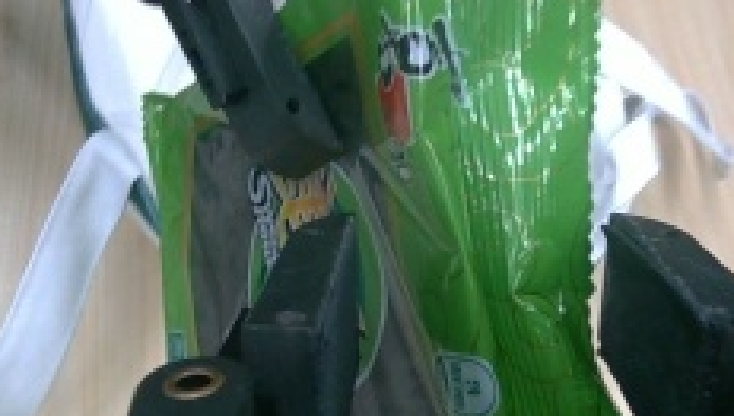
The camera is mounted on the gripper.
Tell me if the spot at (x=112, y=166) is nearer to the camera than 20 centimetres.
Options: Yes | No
No
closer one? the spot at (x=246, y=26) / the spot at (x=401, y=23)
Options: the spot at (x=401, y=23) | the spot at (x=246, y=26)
the spot at (x=401, y=23)
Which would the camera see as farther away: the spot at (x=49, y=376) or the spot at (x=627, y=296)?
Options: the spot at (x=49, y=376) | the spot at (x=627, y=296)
the spot at (x=49, y=376)
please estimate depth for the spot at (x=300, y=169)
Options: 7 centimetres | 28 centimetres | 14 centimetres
14 centimetres
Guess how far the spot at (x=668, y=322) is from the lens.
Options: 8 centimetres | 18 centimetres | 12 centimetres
8 centimetres
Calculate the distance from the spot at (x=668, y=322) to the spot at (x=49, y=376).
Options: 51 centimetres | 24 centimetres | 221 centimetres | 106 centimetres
24 centimetres
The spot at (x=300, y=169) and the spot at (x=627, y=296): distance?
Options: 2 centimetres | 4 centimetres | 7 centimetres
7 centimetres
